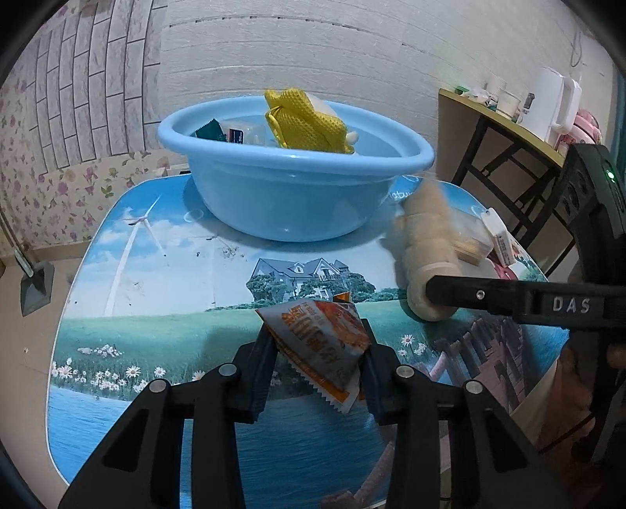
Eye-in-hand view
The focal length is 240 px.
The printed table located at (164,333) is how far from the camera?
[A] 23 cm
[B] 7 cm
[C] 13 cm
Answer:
C
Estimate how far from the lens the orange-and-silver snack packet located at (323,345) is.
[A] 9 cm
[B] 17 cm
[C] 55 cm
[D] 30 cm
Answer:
A
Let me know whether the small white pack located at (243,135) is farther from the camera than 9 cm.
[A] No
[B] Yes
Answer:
B
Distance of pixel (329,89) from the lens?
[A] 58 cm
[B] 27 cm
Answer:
A
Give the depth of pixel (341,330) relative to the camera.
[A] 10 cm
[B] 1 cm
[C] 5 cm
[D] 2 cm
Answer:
A
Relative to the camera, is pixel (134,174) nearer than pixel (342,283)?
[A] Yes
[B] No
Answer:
B
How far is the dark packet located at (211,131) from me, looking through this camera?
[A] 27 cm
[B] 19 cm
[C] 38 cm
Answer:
B
